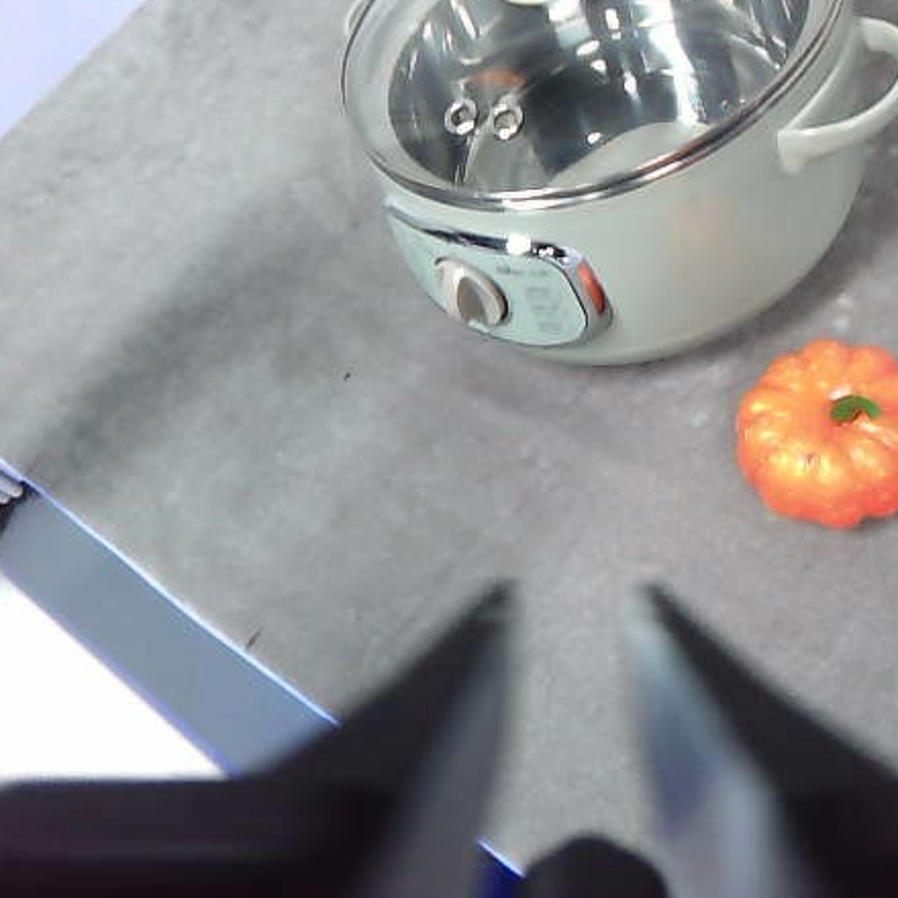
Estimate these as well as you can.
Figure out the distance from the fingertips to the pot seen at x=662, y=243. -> 11.0 in
